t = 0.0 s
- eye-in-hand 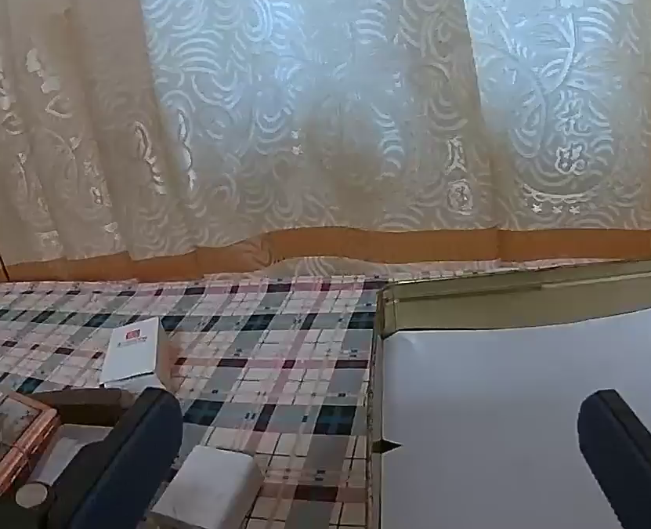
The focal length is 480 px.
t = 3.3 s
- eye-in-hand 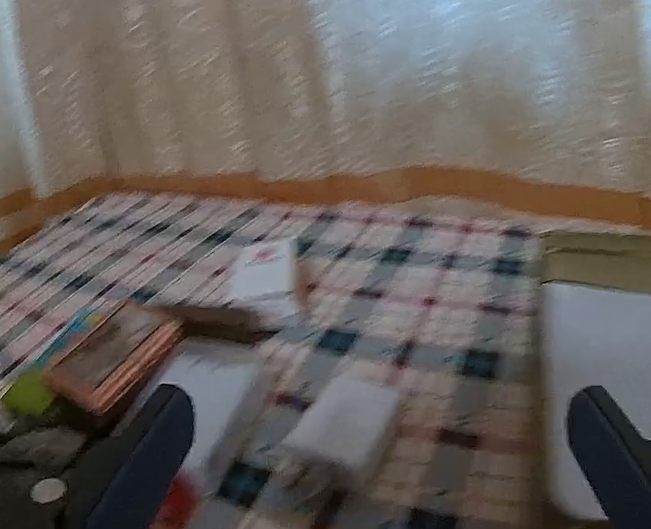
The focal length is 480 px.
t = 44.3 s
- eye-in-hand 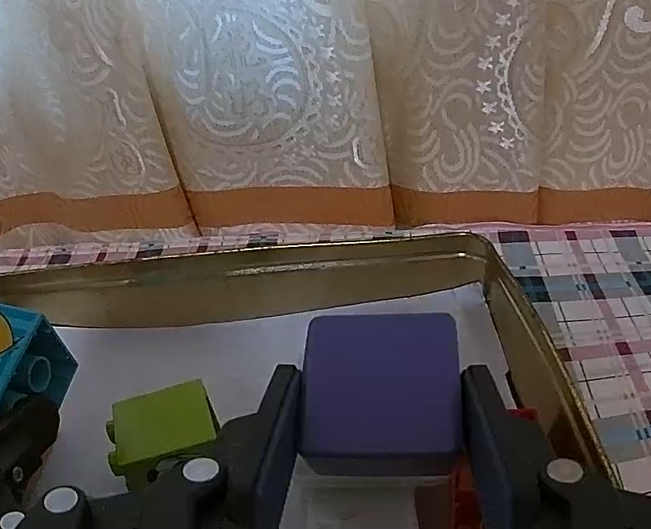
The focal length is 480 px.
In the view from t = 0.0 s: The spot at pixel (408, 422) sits 242 mm from the camera.
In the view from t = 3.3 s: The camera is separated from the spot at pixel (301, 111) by 426 mm.
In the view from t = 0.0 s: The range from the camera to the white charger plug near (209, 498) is 198 mm.
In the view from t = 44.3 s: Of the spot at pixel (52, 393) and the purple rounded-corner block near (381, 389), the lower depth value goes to the purple rounded-corner block near (381, 389).
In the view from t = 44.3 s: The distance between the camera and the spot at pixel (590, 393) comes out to 194 mm.
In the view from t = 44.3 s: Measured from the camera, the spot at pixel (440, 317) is 121 mm away.
